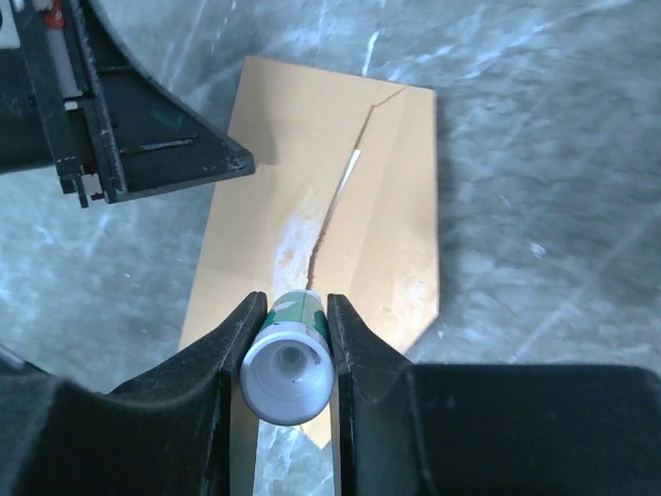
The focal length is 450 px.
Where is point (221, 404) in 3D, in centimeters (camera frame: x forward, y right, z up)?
(7.7, -1.9, -2.7)

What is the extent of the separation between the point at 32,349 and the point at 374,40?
1.279 feet

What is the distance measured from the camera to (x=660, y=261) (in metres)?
0.213

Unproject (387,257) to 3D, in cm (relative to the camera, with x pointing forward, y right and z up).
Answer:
(25.5, 3.2, -0.6)

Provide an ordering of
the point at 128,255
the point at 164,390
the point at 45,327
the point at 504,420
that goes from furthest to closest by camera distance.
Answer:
the point at 45,327
the point at 128,255
the point at 164,390
the point at 504,420

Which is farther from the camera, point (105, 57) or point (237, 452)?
point (105, 57)

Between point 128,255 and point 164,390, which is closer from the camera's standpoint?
point 164,390

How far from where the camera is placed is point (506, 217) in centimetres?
23.7

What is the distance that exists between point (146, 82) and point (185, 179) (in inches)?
2.05

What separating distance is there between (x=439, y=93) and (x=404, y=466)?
23.6cm

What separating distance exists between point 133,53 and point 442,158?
9.44 inches

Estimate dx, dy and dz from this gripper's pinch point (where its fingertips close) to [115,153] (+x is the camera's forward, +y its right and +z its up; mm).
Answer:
(57, -91, 62)

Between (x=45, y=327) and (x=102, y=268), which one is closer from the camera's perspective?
(x=102, y=268)

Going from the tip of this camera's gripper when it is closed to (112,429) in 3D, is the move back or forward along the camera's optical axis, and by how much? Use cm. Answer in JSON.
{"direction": "back", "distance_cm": 10.6}

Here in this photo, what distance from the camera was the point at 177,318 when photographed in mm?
328

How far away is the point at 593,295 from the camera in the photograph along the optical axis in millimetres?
225

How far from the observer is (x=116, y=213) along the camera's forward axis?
1.126 ft

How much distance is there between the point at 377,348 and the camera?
9.4 cm

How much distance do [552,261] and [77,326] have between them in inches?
14.15

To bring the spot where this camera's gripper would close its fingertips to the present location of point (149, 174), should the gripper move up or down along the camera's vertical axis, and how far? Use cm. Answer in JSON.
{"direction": "up", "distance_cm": 5.6}

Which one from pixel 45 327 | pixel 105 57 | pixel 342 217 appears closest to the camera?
pixel 105 57

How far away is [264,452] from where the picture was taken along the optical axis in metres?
0.307

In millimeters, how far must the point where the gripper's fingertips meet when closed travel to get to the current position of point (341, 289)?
124

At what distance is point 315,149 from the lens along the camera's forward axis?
0.892 feet

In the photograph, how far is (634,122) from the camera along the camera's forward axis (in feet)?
0.698

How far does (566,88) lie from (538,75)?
0.015 metres

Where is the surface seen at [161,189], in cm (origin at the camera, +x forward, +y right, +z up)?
(23.0, -8.8, 3.0)
